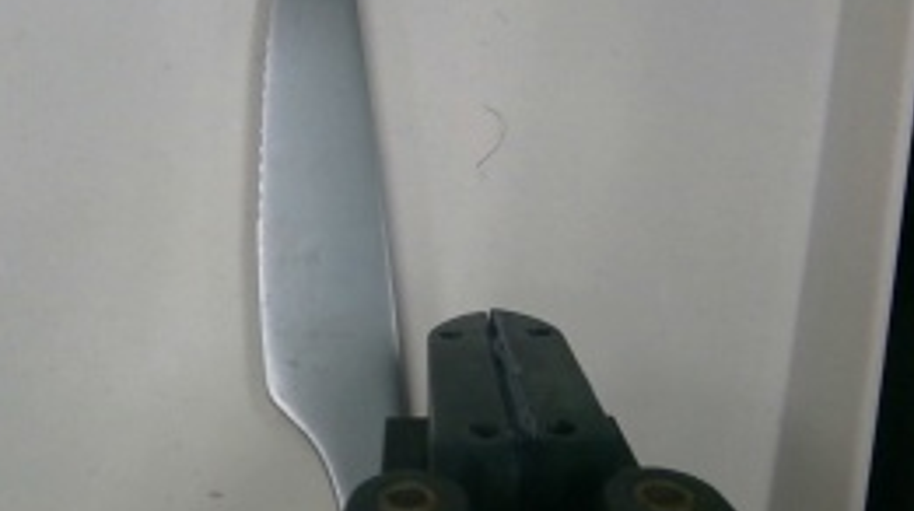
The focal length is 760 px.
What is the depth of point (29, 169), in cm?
12.2
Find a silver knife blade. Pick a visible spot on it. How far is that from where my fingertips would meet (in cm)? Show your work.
Where the fingertips would meet: pixel (492, 372), depth ≈ 11.4 cm
Silver knife blade: pixel (330, 355), depth ≈ 12.3 cm
Forward = object depth − fingertip depth = 12.3 − 11.4 = 0.9 cm
Right of the fingertips ≈ -2.5 cm
Down from the fingertips ≈ -0.2 cm
Total distance = √(forward² + right² + down²) = √(0.9² + (-2.5)² + (-0.2)²) = 2.7 cm
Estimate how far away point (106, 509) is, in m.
0.12
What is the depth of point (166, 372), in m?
0.12
